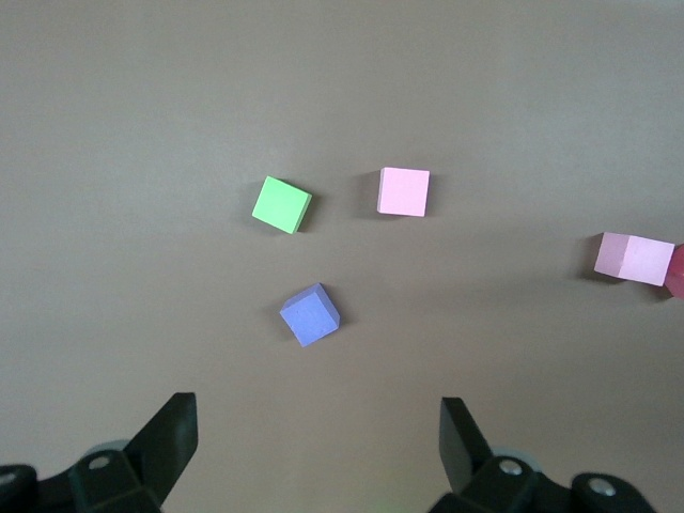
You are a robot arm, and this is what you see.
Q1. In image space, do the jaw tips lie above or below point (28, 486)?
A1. above

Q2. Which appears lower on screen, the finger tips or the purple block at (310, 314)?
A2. the finger tips

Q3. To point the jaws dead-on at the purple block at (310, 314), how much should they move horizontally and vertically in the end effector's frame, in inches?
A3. 1.5 in to the left / 1.9 in down

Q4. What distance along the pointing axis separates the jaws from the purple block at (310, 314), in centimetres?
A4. 41.2 cm

